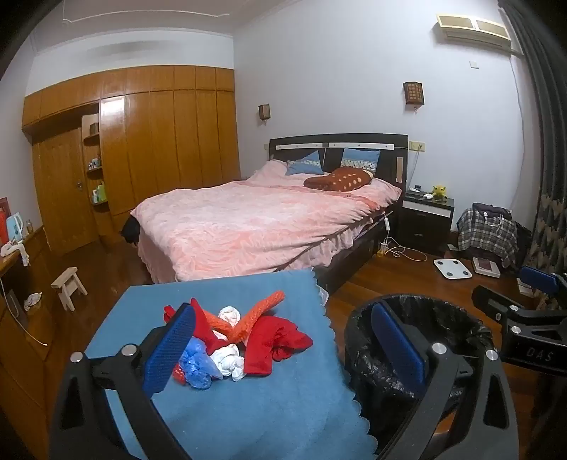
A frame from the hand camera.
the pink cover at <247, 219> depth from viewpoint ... 1.02 m.
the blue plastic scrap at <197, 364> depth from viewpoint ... 0.28 m.
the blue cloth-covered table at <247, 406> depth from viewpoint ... 0.26 m.
